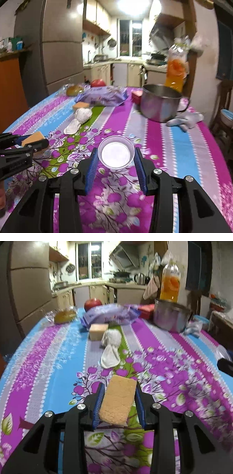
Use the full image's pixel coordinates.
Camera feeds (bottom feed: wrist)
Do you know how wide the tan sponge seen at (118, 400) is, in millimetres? about 26 millimetres
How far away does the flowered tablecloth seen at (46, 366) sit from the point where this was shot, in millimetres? about 211 millimetres
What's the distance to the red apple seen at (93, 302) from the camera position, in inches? about 15.5 inches
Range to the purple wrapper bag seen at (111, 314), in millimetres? about 311 millimetres
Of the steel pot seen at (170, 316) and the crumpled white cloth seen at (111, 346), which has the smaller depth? the crumpled white cloth
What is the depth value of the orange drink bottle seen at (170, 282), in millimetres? about 360 millimetres
